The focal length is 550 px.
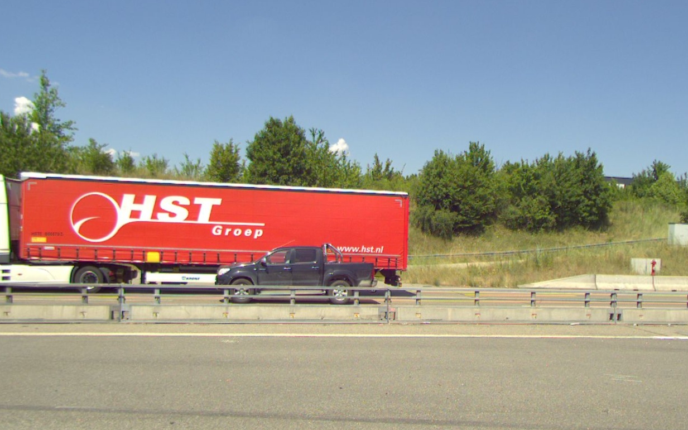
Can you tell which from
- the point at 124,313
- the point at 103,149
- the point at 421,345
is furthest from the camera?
the point at 103,149

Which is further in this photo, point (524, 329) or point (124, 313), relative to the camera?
point (124, 313)

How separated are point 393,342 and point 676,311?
953 cm

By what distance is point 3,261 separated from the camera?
1962 centimetres

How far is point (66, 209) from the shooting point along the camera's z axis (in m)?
19.6

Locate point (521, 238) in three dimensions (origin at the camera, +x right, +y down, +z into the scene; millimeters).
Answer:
(15998, 2045, 48478)

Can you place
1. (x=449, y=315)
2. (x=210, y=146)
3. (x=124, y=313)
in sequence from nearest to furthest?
(x=124, y=313) → (x=449, y=315) → (x=210, y=146)

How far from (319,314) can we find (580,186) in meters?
49.1

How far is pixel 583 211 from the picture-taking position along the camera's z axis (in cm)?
5421

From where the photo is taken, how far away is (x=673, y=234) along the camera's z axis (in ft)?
121

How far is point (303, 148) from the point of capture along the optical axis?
44640 mm

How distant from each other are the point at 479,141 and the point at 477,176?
412 cm

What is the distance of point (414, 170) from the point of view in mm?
54083

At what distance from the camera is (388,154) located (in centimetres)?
5805

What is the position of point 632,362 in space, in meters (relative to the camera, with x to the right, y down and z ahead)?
(4.13, 2.01, 7.54)

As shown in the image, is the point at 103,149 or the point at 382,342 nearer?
the point at 382,342

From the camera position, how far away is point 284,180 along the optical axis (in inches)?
1671

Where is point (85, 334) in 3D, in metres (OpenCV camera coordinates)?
(-4.23, 1.89, 9.12)

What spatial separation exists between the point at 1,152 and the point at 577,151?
49308mm

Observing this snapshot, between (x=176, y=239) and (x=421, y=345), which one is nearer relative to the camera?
(x=421, y=345)

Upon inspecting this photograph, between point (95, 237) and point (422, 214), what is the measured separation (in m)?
11.9

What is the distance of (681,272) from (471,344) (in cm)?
2755

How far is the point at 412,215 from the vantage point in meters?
21.1
